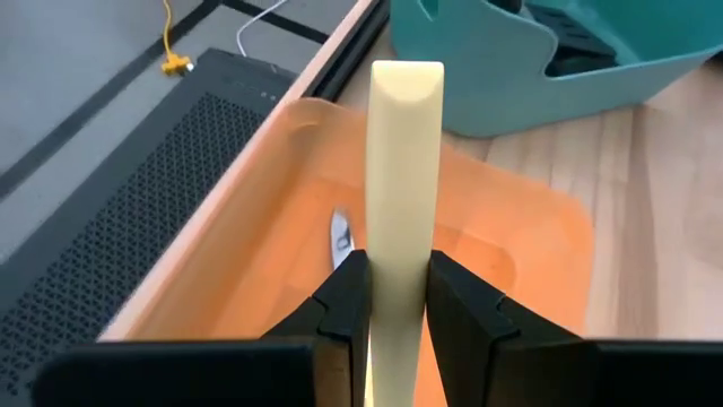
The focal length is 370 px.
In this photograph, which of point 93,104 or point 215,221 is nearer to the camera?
point 215,221

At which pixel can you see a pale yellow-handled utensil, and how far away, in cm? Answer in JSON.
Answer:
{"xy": [403, 158], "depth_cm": 9.2}

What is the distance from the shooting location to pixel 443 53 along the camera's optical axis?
0.248 metres

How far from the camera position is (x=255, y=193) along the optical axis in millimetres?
218

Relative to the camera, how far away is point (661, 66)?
26.9 cm

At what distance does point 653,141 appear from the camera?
0.329 metres

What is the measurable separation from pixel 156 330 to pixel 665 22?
47.4 centimetres

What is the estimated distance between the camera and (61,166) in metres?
1.187

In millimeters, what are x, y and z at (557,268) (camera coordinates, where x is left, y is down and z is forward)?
(-115, 36, 216)

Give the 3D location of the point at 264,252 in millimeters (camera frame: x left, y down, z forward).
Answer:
(64, 29, 236)

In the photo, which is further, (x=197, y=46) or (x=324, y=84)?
(x=197, y=46)

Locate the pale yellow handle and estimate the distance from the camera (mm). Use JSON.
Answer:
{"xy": [398, 269], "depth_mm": 99}

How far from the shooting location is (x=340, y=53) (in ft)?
1.027

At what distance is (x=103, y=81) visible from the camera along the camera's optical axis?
1367 millimetres

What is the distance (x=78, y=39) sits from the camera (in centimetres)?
145.5

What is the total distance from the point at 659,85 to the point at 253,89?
1.526 ft

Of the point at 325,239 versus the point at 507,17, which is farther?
the point at 325,239

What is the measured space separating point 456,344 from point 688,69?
0.357 m
